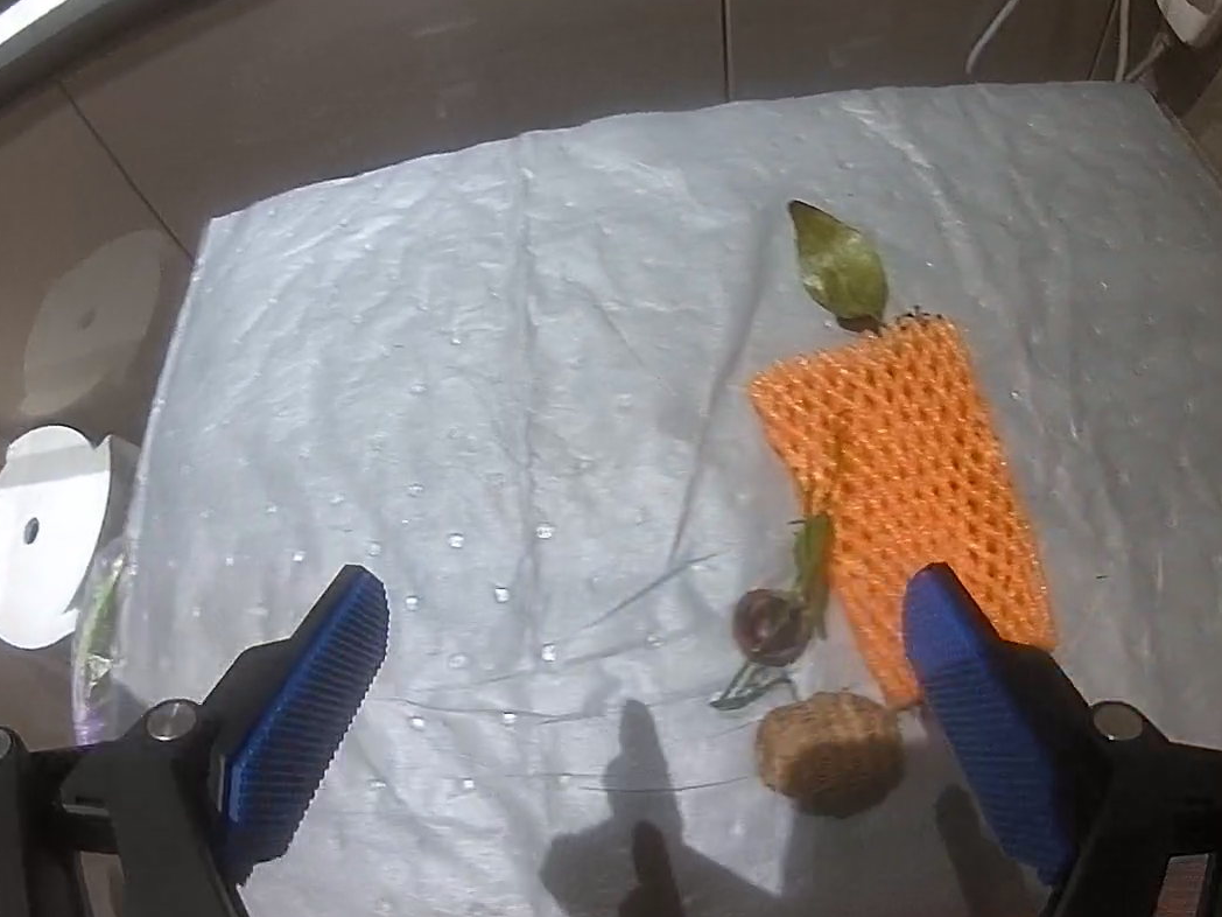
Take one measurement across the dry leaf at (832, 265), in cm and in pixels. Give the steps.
Actual size ≈ 3.4 cm
Opposite edges: (800, 275), (879, 253)
Size in the image = √((879 - 800)² + (275 - 253)²) = 82 px
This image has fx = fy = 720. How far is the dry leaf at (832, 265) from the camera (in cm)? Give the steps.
Depth = focal length · actual size / size in the image = 720 · 3.4 / 82 = 29.9 cm
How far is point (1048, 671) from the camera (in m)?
0.078
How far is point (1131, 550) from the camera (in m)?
0.214
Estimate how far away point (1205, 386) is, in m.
0.241
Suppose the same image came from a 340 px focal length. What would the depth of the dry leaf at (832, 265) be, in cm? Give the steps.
Depth = focal length · actual size / size in the image = 340 · 3.4 / 82 = 14.1 cm
